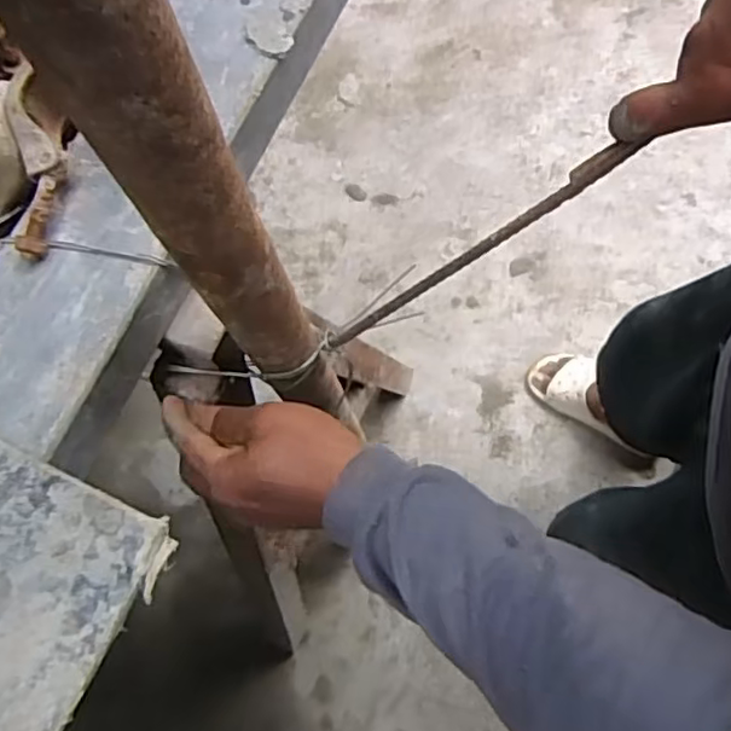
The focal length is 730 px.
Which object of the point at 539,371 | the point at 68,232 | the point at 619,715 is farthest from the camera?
the point at 539,371

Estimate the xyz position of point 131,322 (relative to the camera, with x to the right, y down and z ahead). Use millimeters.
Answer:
(-138, -28, 430)

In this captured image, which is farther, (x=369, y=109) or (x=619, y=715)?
(x=369, y=109)

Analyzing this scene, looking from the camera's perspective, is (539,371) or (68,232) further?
(539,371)

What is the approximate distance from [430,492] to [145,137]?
22.3 centimetres

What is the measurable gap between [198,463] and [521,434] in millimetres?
942

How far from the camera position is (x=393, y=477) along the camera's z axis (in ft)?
1.251

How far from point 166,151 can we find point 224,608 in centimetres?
107.9

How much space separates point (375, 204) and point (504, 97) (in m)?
0.380

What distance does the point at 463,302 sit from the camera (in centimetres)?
139.0

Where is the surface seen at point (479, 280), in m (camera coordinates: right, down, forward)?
(0.221, -0.172, 1.389)

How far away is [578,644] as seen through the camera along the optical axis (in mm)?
315

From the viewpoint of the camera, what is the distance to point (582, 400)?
1260 millimetres

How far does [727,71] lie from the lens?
28.5 cm

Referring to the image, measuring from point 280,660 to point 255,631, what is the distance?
0.060m

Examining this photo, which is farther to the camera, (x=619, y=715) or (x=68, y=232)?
(x=68, y=232)

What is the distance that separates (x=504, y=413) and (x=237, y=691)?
627 mm

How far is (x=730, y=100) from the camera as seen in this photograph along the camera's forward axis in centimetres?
29.5

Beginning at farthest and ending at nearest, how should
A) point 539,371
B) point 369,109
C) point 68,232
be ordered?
1. point 369,109
2. point 539,371
3. point 68,232

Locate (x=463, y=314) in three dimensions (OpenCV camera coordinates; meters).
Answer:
(0.190, -0.106, 1.386)

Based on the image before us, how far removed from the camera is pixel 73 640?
1.212 feet

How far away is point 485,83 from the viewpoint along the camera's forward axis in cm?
151.8

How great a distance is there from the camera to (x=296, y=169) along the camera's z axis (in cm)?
148.4
